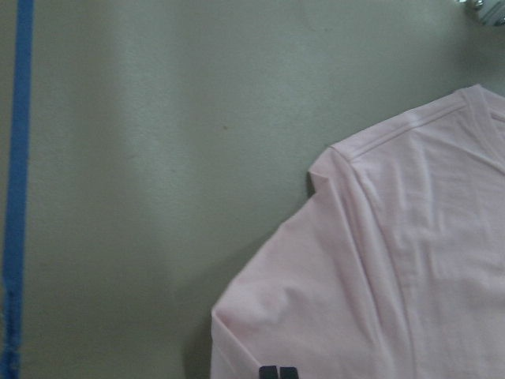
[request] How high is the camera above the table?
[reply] 212 mm.
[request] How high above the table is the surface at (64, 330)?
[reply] 0 mm.
